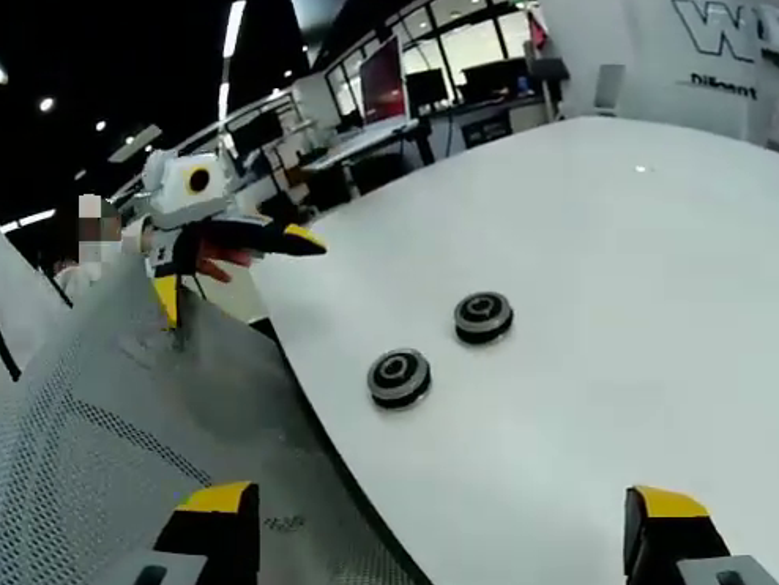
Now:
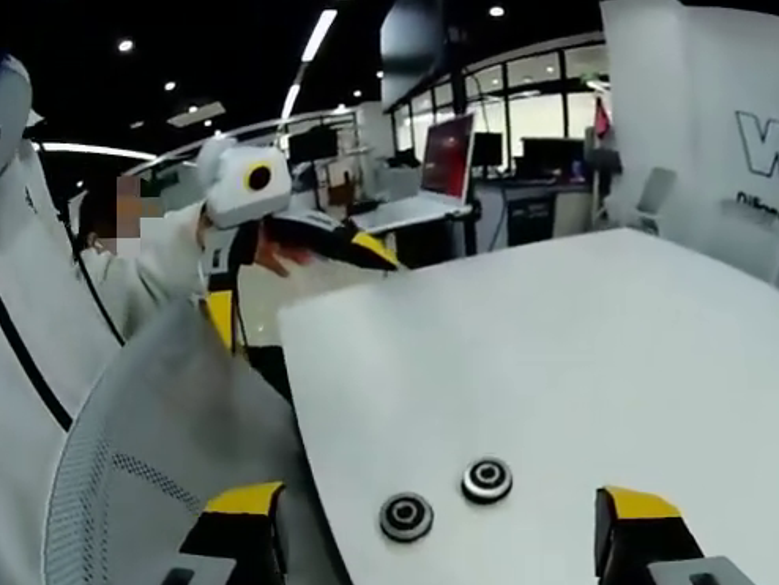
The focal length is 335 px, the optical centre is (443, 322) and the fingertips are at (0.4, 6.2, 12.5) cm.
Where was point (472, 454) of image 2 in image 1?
[460, 298]
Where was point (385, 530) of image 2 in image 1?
[375, 396]
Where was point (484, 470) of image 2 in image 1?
[476, 304]
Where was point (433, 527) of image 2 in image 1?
[430, 379]
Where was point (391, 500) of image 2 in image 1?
[378, 362]
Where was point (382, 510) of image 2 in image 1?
[369, 375]
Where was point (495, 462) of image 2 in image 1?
[488, 295]
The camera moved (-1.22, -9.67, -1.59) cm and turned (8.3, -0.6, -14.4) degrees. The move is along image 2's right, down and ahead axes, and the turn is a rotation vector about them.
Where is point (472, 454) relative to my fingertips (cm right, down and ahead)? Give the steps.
Match in image 1: (460, 298)
Lens distortion: too large to triangulate
Depth by eye ~ 30.4 cm
Right of the camera ~ 2.8 cm
Down from the camera ~ 12.8 cm
Offset = (right, down, depth) - fingertips = (2.8, 12.8, 30.4) - (0.4, 6.2, 12.5) = (2.4, 6.6, 17.9) cm
Between the fingers? no
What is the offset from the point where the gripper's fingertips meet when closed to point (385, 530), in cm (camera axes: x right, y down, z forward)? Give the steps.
Match in image 1: (375, 396)
Lens distortion: too large to triangulate
Depth by eye ~ 23.0 cm
Right of the camera ~ -4.6 cm
Down from the camera ~ 16.8 cm
Offset = (right, down, depth) - fingertips = (-4.6, 16.8, 23.0) - (0.4, 6.2, 12.5) = (-5.0, 10.6, 10.5) cm
Between the fingers? no
